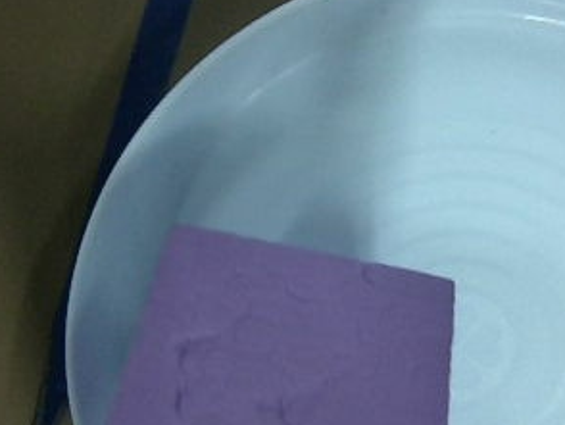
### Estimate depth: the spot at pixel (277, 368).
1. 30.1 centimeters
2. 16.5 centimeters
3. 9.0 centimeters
2

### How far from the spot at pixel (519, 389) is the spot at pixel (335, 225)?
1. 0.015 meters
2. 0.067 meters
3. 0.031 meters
2

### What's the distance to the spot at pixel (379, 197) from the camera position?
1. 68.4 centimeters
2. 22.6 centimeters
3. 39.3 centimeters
2

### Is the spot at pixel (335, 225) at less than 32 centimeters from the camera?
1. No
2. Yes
2

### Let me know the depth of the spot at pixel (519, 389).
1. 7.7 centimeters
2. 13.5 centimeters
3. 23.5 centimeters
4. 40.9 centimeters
3

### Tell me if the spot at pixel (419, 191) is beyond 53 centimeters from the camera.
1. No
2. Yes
1

